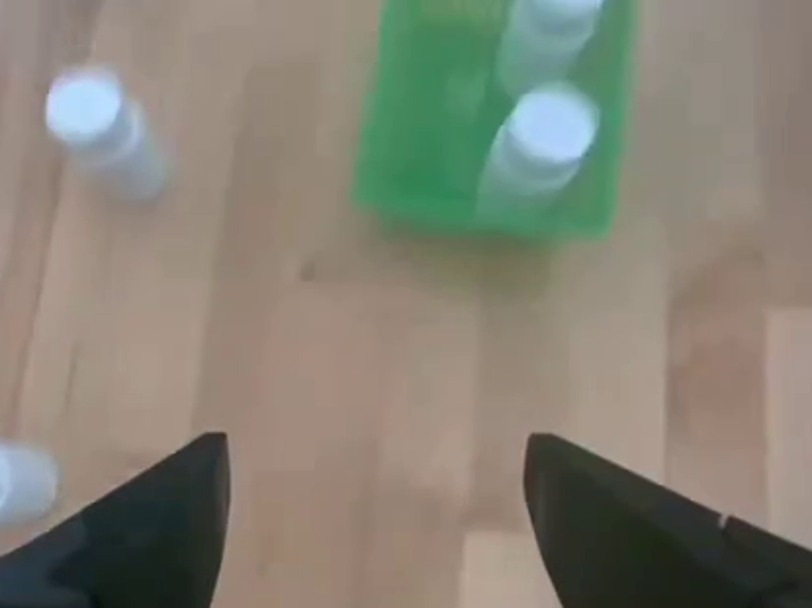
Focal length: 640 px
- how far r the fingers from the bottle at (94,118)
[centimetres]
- approx 24.3 centimetres
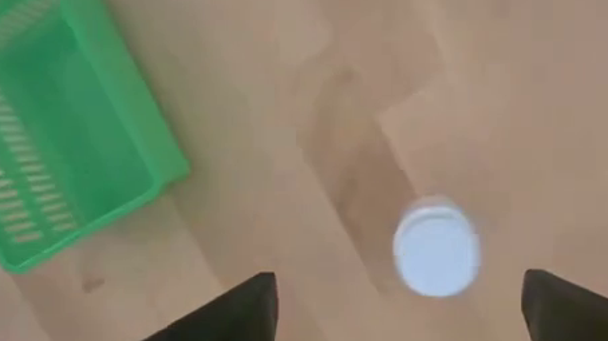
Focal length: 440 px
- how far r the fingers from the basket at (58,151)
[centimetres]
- approx 28.4 centimetres
